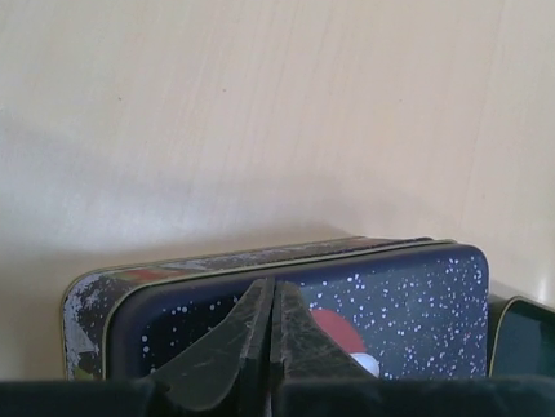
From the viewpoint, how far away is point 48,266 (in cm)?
17.2

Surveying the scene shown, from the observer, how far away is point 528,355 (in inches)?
16.03

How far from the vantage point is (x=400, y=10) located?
0.299 metres

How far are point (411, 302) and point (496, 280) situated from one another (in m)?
0.214

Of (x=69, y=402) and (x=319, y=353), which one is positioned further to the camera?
(x=319, y=353)

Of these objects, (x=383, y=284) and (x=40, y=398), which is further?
(x=383, y=284)

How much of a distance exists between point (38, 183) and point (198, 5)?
0.319 feet

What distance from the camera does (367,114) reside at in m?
0.278

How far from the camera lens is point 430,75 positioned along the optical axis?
0.318 m

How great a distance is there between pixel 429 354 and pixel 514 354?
23.5 centimetres

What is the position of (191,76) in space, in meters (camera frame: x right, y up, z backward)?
(-0.035, 0.053, -0.209)

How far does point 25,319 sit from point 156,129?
83 mm

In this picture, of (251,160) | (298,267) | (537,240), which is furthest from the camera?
(537,240)

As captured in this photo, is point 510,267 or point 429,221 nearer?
point 429,221

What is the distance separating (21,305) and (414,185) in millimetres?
224

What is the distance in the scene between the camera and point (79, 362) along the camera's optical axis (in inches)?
6.23

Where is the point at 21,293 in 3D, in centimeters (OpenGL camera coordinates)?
(-8.4, -2.8, -16.7)

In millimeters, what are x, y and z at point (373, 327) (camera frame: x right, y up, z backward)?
(35, -43, -181)

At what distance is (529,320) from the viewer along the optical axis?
1.337ft

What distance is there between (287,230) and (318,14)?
109 mm

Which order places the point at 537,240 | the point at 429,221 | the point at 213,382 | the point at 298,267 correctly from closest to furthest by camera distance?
the point at 213,382, the point at 298,267, the point at 429,221, the point at 537,240

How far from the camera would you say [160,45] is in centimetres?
20.0

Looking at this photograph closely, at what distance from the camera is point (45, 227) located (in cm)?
17.2
